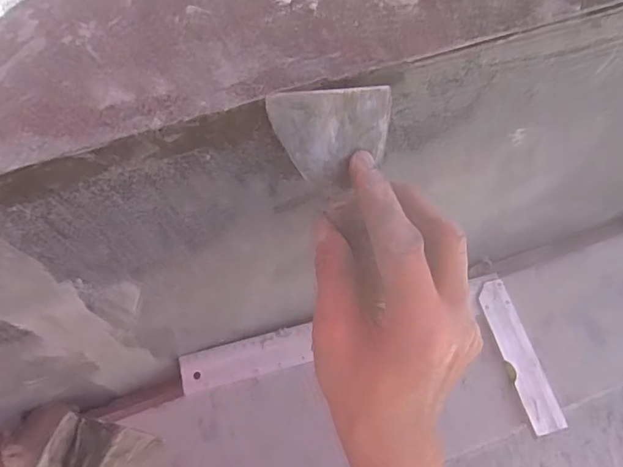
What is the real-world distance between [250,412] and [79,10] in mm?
375

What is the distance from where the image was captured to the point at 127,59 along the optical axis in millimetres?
247

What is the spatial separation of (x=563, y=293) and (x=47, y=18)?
0.541 metres

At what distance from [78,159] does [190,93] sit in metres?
0.060

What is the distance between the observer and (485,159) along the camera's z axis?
363 mm

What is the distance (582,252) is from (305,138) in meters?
0.459

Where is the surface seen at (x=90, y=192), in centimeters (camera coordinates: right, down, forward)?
(-11.1, -2.1, 24.1)

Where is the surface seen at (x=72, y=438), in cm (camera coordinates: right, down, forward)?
(-13.5, 11.6, 27.0)

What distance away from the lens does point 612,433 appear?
0.548m

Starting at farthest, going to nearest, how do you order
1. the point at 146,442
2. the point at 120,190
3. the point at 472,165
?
1. the point at 472,165
2. the point at 146,442
3. the point at 120,190

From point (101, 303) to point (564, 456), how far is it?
0.514 m

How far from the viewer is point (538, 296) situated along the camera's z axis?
20.81 inches

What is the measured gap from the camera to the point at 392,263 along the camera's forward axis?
0.752 ft

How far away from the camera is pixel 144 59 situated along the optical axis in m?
0.246

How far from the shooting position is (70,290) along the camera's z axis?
12.39 inches

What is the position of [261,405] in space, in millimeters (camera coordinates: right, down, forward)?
(-51, 173, 480)

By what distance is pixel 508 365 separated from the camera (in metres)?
0.492

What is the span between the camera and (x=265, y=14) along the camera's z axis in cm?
26.3

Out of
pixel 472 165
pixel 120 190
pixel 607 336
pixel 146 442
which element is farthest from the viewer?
pixel 607 336

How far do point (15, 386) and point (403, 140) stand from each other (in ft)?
1.257

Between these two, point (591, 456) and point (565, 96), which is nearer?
point (565, 96)

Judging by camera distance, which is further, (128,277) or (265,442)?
(265,442)
